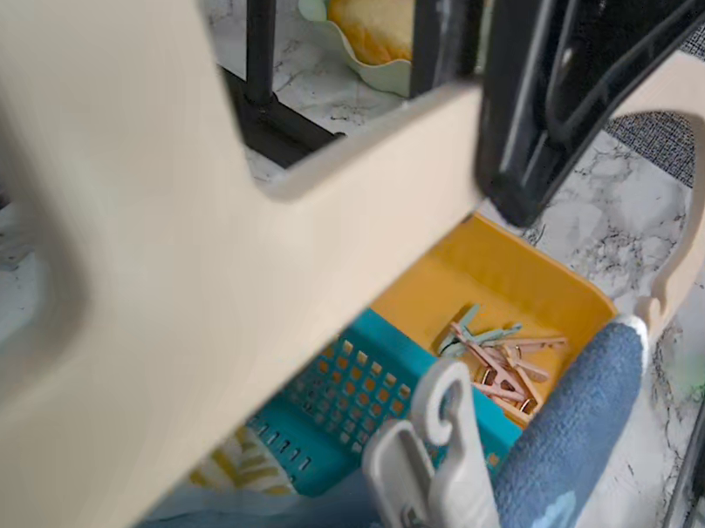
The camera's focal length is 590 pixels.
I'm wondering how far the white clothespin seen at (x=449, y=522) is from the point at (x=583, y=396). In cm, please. About 7.1 cm
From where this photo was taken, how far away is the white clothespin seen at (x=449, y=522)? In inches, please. About 3.6 in
